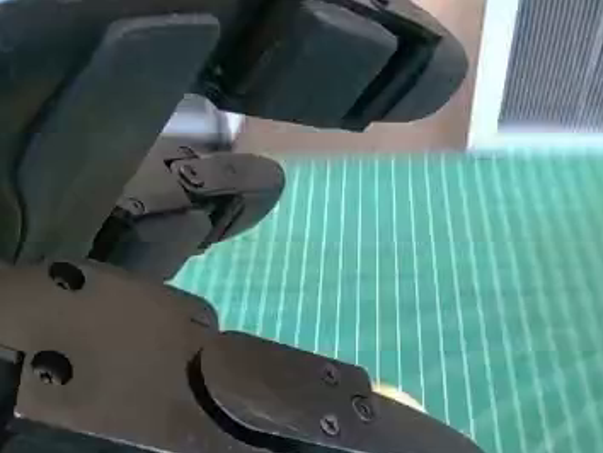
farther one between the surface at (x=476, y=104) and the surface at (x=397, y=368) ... The surface at (x=476, y=104).
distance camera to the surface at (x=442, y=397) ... 0.29 m.
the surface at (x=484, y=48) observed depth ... 1.36 m.
